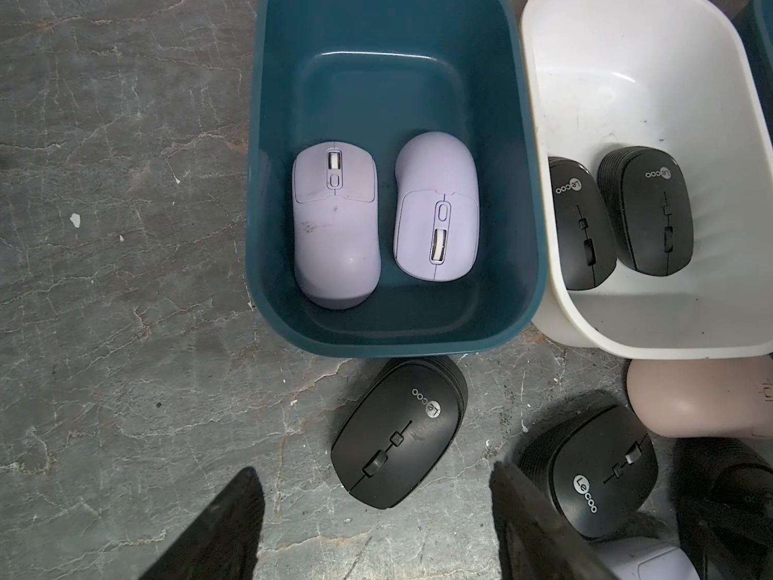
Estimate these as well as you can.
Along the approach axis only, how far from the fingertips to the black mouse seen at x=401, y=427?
8.8 centimetres.
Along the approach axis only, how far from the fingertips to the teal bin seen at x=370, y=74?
26.5 centimetres.
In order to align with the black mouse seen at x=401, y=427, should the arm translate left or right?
Right.
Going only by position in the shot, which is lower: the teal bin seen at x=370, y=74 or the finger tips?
The finger tips.
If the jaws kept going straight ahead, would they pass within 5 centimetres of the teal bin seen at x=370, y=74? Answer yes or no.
No.
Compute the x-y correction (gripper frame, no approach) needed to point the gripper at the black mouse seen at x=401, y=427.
Right: 1.4 centimetres / down: 6.9 centimetres.
